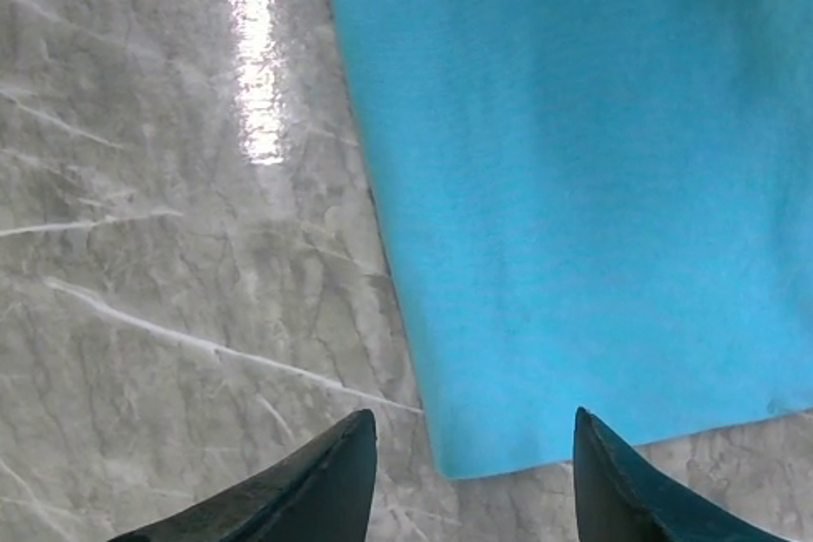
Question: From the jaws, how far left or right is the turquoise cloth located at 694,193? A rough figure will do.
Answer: Looks like 7 centimetres right.

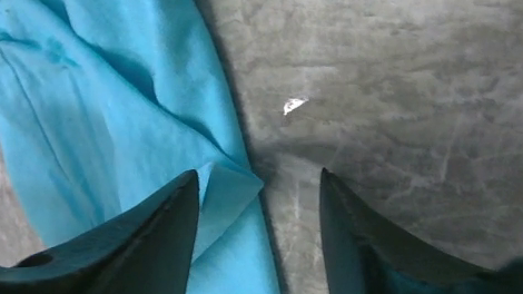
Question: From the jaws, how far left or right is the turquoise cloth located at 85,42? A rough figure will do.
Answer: Looks like 8 centimetres left.

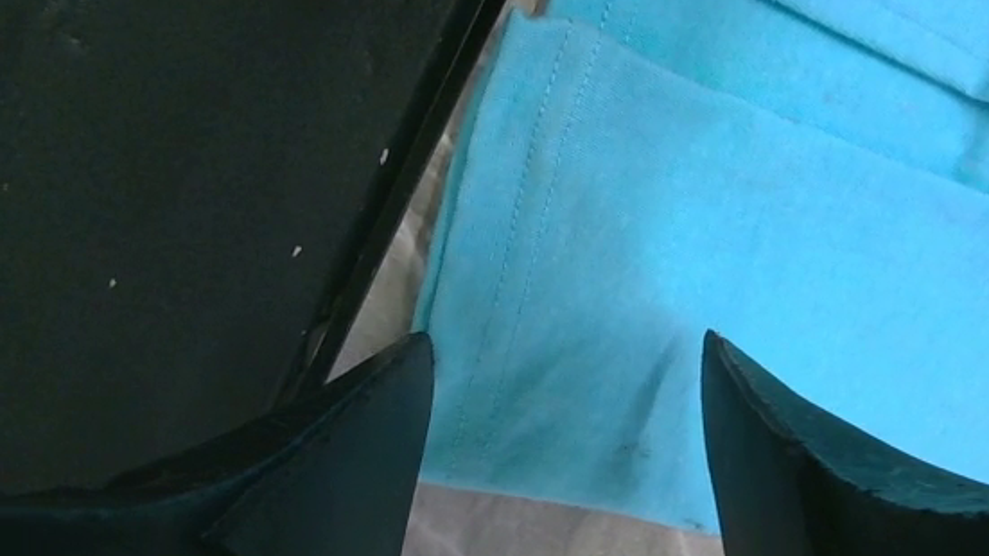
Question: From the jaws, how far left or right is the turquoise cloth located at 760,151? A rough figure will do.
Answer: Looks like 4 centimetres right.

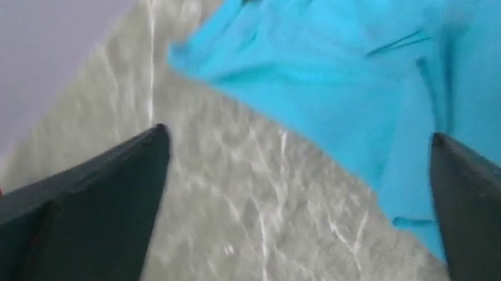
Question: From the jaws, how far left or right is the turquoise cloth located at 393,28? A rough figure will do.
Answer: Looks like 6 centimetres right.

